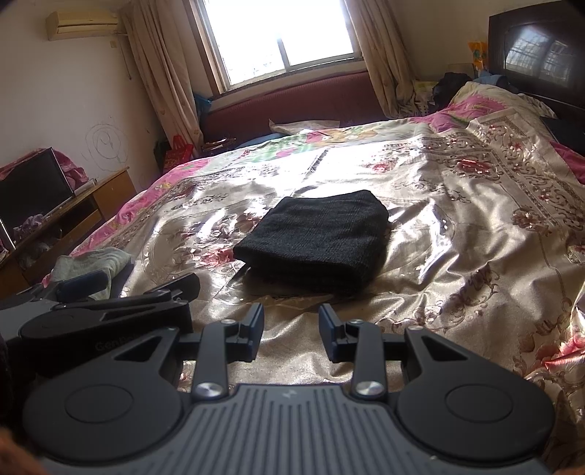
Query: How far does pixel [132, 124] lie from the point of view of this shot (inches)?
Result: About 84.3 in.
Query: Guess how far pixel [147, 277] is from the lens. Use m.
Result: About 0.498 m.
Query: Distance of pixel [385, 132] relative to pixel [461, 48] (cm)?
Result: About 145.8 cm.
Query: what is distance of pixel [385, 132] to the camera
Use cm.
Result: About 95.1 cm.
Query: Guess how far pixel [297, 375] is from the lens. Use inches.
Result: About 10.1 in.
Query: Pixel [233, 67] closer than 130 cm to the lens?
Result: No.
